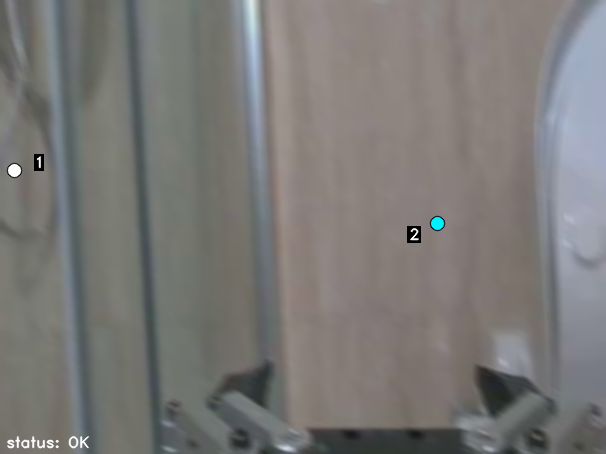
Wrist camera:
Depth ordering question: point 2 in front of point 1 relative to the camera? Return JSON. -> {"answer": true}
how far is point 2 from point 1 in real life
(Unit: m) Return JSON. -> {"answer_m": 0.853}
